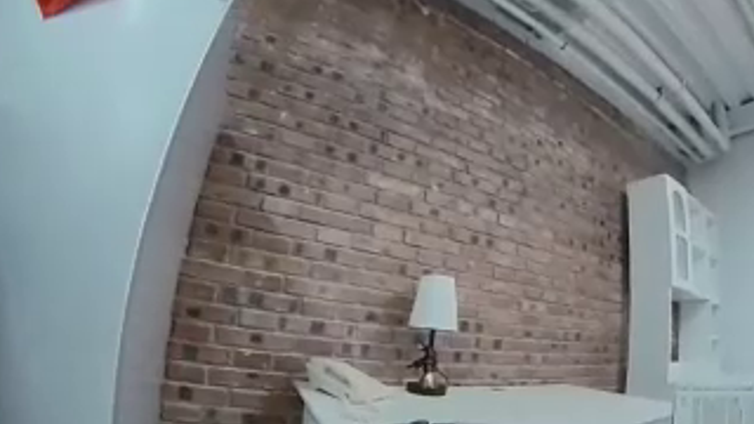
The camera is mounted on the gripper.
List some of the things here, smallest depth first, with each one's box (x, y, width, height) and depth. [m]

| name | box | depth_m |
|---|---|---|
| white telephone | [306, 358, 92, 47] | 0.863 |
| table lamp | [405, 273, 52, 123] | 1.089 |
| white cabinet | [627, 177, 92, 221] | 1.686 |

